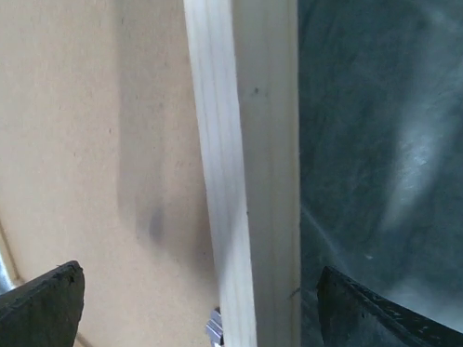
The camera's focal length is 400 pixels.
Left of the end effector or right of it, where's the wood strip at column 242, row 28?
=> Right
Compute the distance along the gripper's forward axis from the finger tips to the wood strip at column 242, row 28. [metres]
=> Around 0.007 m
